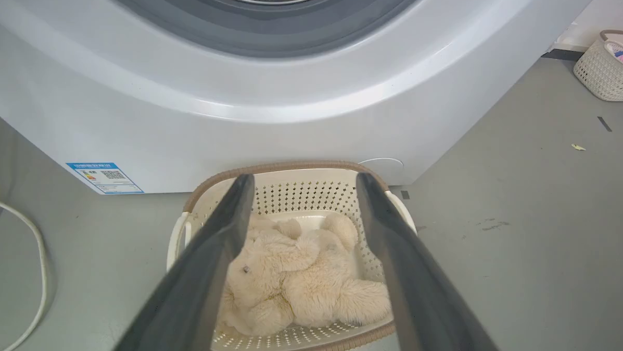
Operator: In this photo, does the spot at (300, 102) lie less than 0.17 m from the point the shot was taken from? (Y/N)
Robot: N
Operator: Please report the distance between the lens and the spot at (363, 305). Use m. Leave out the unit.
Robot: 0.343
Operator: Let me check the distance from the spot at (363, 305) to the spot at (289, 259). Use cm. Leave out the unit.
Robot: 11.6
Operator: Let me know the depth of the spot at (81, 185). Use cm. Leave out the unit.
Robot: 48.3
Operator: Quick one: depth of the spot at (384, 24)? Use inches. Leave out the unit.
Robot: 9.6
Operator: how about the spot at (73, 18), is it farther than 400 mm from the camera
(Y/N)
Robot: N
